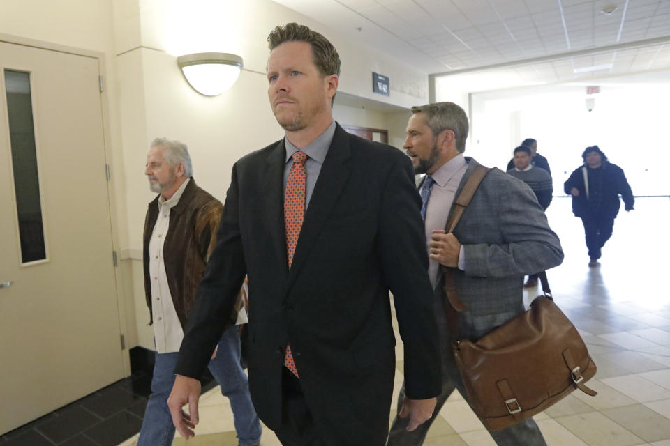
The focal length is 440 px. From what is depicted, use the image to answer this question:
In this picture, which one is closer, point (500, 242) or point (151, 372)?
point (500, 242)

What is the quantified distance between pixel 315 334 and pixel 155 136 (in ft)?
8.70

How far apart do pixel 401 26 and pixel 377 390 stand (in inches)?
215

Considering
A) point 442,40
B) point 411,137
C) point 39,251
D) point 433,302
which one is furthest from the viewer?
point 442,40

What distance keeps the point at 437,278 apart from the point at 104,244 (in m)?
2.65

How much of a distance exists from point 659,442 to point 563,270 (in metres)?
4.48

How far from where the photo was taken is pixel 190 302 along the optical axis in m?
2.03

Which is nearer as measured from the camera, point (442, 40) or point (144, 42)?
point (144, 42)

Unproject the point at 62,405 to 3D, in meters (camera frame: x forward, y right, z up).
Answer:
(3.03, -1.87, -1.26)

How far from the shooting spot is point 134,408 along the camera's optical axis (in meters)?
2.99

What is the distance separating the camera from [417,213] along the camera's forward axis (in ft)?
3.78

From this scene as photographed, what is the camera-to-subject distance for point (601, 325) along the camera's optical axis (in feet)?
13.4

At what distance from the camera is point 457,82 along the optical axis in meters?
9.87

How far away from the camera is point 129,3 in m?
3.18

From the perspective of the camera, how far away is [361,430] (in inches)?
44.1

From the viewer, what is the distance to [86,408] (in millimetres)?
3020

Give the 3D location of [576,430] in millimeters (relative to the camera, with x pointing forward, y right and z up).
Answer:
(2471, 1351, -1163)

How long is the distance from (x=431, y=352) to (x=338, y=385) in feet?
0.85

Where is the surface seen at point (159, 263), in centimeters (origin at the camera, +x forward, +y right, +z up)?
(206, -82, -19)

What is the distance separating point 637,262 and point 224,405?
6.55 metres

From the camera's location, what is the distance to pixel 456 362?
1.55 metres

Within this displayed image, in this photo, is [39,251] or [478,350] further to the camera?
[39,251]

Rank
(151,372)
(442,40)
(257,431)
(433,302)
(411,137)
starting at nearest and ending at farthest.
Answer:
(433,302) < (411,137) < (257,431) < (151,372) < (442,40)
